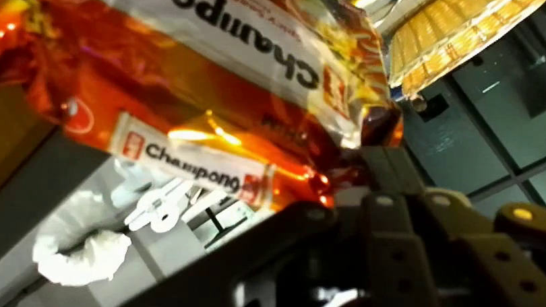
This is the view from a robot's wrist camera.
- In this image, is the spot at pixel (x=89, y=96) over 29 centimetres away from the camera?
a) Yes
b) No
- b
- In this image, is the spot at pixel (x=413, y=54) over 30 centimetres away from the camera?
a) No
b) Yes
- b
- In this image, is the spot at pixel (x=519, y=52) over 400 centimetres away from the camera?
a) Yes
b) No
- a
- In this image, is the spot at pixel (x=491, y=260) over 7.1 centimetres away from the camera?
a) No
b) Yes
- b
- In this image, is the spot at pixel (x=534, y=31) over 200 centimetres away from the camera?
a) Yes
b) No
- a
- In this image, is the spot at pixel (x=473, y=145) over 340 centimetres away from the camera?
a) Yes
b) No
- a
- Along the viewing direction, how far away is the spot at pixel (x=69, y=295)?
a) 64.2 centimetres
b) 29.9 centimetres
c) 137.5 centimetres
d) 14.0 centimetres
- a
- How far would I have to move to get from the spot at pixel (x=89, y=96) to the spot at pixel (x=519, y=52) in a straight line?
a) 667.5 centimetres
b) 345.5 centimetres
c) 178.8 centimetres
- a
